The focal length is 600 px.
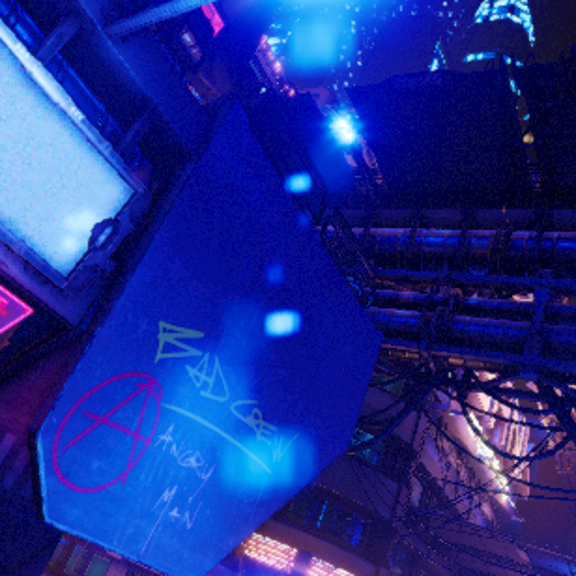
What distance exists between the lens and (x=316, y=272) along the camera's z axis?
11.5 m

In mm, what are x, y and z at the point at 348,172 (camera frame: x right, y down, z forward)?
(1870, -3618, 18245)

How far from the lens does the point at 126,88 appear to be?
7814mm

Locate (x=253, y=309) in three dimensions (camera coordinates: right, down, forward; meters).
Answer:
(-0.57, 0.31, 9.88)

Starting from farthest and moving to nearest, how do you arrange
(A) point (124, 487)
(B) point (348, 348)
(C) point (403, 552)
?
(C) point (403, 552), (B) point (348, 348), (A) point (124, 487)

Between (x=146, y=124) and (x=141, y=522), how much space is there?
5282 millimetres

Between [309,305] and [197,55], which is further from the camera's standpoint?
[197,55]

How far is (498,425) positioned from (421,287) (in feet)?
52.7

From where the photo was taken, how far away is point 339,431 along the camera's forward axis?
1272cm

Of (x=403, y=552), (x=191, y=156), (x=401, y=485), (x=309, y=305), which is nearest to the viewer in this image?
(x=191, y=156)

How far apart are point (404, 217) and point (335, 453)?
8.42 m

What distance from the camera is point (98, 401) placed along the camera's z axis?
24.3 feet

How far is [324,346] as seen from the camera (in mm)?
11949

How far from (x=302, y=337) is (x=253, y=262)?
2.12m

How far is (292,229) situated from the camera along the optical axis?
35.0 feet

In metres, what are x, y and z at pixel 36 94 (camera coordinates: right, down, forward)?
(-2.62, -2.04, 6.11)

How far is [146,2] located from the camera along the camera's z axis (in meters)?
7.18

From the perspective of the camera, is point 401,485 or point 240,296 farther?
point 401,485

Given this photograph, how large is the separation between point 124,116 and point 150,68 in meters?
1.04

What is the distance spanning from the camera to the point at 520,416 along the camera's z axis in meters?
34.9

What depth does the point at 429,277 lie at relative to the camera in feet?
53.5

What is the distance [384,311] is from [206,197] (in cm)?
915
